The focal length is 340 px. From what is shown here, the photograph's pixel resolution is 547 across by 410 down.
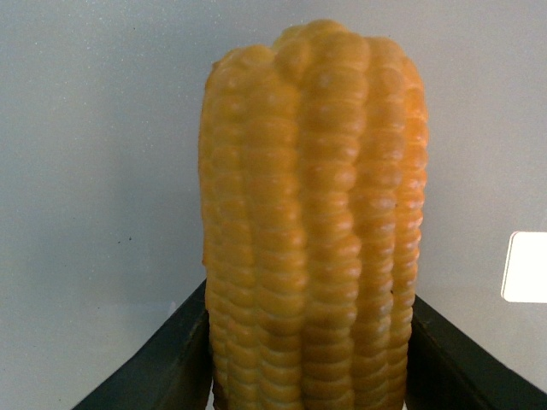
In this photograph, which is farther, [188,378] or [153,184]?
[153,184]

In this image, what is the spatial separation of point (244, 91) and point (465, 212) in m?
0.094

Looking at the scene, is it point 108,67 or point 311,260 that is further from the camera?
point 108,67

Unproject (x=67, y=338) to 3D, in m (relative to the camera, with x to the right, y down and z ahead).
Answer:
(-0.075, 0.047, 0.122)

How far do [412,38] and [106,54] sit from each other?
0.322ft

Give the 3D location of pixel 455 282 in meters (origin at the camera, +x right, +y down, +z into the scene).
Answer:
(0.065, 0.026, 0.121)

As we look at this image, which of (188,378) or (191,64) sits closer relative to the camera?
(188,378)

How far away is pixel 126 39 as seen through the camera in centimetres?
10.7

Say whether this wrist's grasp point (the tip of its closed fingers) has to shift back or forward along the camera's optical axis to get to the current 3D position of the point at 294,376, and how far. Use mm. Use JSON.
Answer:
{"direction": "back", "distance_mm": 37}

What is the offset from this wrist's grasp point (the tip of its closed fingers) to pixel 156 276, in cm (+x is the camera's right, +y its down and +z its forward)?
(-4.9, 0.1, 1.9)

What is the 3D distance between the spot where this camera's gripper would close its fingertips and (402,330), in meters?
0.037

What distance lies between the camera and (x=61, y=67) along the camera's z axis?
0.108 metres

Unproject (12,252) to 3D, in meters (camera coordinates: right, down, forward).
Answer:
(-0.091, 0.015, 0.117)

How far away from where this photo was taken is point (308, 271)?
0.201 ft

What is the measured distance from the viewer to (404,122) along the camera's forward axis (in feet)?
0.203

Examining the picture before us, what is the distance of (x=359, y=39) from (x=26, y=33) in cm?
10.7

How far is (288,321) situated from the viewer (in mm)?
62

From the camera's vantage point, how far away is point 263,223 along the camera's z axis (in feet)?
0.200

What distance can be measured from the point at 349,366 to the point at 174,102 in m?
0.091

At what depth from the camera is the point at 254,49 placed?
0.210 ft

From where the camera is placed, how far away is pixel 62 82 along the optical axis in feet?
0.358

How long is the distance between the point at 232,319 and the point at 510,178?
4.25 inches

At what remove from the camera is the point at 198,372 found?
0.071 m

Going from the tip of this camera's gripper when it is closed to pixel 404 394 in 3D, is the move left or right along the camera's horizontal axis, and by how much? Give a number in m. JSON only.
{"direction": "right", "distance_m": 0.023}
